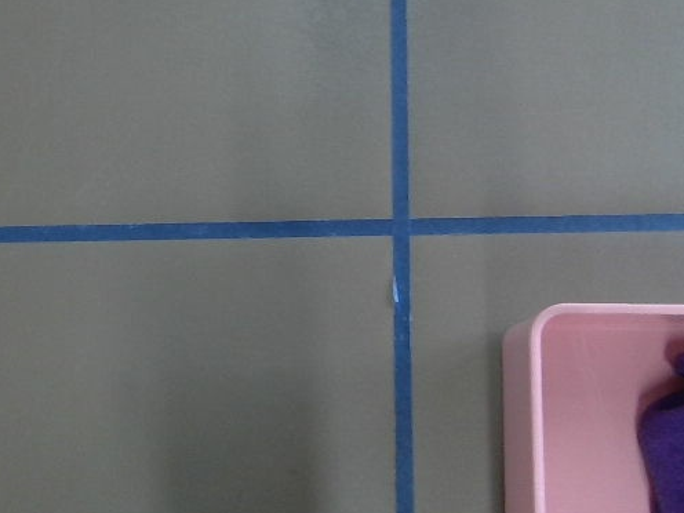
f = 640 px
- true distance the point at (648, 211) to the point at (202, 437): 11.5 inches.
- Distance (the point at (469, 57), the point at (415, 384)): 7.9 inches.
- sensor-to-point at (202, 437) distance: 14.6 inches.
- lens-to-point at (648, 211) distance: 14.7 inches.
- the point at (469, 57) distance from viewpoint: 15.2 inches.
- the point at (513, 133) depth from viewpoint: 15.0 inches.
